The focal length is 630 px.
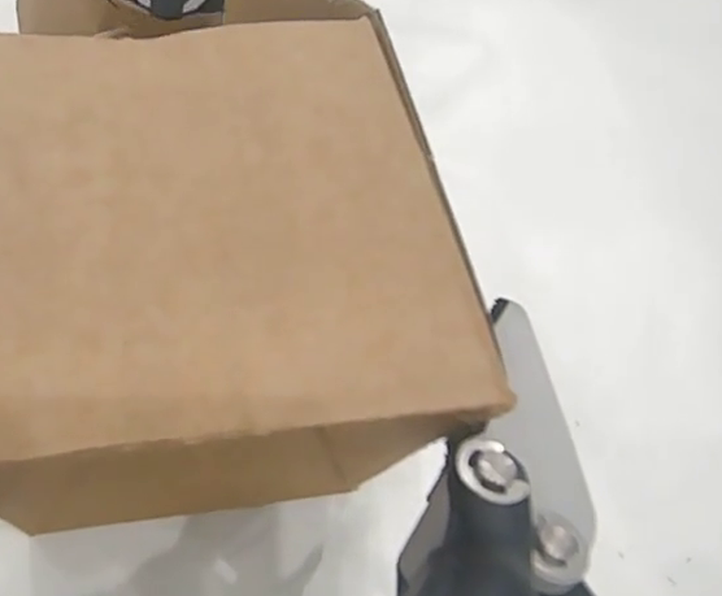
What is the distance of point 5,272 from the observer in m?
0.08

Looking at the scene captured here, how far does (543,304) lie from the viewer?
205 millimetres

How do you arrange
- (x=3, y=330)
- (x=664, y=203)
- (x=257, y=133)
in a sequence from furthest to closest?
1. (x=664, y=203)
2. (x=257, y=133)
3. (x=3, y=330)

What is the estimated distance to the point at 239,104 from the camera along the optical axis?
102 millimetres

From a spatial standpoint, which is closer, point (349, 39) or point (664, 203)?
point (349, 39)

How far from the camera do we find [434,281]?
96mm

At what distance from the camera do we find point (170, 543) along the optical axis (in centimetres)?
14.2

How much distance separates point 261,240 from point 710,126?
232 millimetres

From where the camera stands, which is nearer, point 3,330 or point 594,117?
point 3,330

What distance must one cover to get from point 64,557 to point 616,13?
0.947ft

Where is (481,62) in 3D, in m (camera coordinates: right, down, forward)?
(0.044, -0.088, 0.249)

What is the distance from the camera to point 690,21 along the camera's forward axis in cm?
29.4

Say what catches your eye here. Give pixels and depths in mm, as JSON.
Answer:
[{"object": "carton", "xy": [155, 173], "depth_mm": 91}]

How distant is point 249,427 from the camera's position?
0.08 metres

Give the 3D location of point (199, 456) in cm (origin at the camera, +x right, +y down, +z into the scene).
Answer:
(-2.2, 2.2, 8.4)

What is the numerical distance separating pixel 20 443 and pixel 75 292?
2.1cm

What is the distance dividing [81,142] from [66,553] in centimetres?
9.8

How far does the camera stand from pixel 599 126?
24.8 cm
